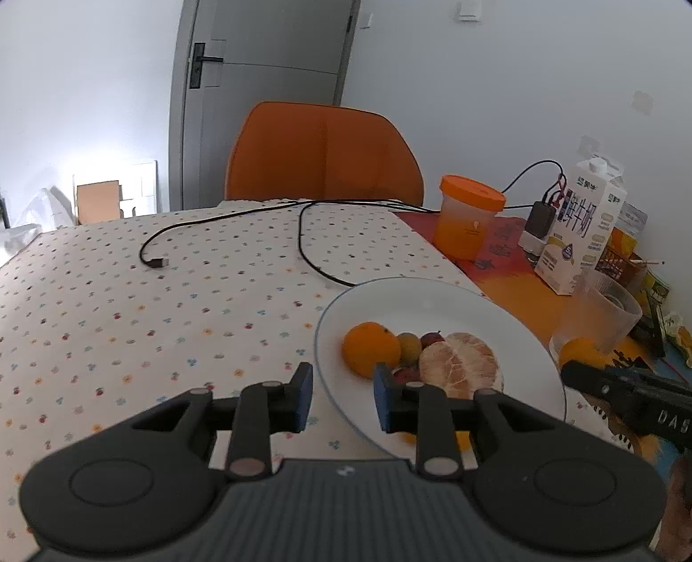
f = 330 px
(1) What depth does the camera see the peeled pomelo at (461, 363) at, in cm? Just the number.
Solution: 24.0
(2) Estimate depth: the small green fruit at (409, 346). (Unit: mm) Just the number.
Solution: 251
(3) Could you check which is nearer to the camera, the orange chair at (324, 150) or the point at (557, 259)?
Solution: point at (557, 259)
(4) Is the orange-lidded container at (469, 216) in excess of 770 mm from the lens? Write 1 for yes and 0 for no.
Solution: 0
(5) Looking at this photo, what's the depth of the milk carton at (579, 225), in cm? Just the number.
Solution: 39.6
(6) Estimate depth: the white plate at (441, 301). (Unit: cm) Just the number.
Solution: 31.1
